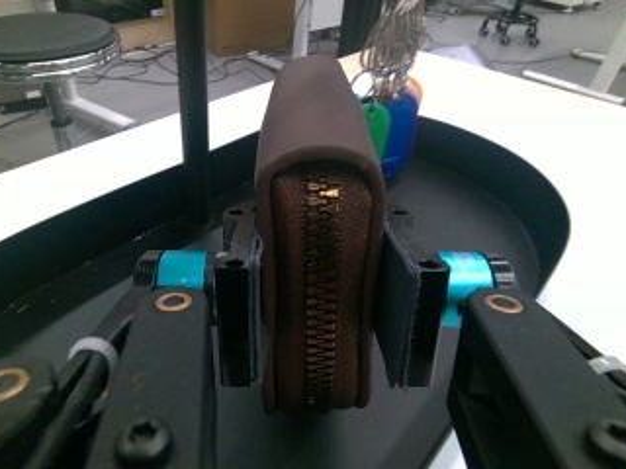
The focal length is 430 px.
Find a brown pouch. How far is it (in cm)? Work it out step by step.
Position in the image: (319, 182)
Opposite edges: (261, 235), (382, 230)
Apparent size = √((382 - 261)² + (235 - 230)²) = 121 px
Physical size ≈ 2.5 cm
Distance from the camera = focal length · physical size / apparent size = 430 · 2.5 / 121 = 8.9 cm
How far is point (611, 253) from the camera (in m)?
0.215
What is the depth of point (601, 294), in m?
0.192
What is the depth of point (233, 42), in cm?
224.1
